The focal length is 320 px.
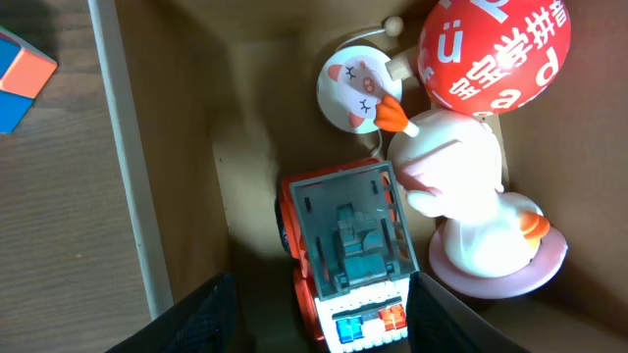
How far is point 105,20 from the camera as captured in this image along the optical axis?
9.4 cm

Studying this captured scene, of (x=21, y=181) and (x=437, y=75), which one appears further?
(x=21, y=181)

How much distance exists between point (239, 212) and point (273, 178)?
28 millimetres

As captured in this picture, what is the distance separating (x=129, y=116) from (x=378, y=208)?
95 millimetres

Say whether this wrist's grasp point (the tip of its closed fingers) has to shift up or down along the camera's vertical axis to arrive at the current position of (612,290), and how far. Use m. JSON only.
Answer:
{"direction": "down", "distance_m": 0.018}

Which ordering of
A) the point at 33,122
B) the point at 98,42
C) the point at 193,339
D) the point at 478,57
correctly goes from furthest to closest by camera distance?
1. the point at 33,122
2. the point at 478,57
3. the point at 98,42
4. the point at 193,339

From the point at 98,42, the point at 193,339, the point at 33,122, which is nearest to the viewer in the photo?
the point at 193,339

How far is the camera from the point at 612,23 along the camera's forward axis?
0.402ft

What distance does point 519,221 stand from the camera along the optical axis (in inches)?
6.05

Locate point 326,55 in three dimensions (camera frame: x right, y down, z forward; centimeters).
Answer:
(0.6, -7.3, 19.1)

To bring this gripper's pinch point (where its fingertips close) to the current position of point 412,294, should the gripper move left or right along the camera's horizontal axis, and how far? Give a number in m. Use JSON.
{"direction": "right", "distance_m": 0.030}

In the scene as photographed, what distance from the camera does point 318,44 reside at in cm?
19.0

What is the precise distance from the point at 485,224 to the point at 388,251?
0.197 ft

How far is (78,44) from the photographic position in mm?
184

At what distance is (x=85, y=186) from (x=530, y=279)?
0.247m

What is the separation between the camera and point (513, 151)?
191 mm

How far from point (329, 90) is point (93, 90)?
138 mm

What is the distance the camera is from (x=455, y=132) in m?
0.150

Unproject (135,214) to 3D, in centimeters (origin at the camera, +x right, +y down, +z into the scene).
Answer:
(-5.4, 1.1, 9.4)

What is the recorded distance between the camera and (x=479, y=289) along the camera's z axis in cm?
16.0

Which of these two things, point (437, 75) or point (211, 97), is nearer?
point (437, 75)

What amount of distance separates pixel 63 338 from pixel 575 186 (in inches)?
11.57

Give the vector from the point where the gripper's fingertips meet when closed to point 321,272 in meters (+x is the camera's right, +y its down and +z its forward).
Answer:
(0.003, 0.005, 0.034)

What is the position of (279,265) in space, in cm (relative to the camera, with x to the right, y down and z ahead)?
(-2.3, 5.4, 19.4)

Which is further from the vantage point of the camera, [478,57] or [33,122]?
[33,122]

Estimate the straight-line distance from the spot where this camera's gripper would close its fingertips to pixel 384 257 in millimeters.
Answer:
44

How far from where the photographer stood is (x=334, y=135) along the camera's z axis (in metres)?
0.193
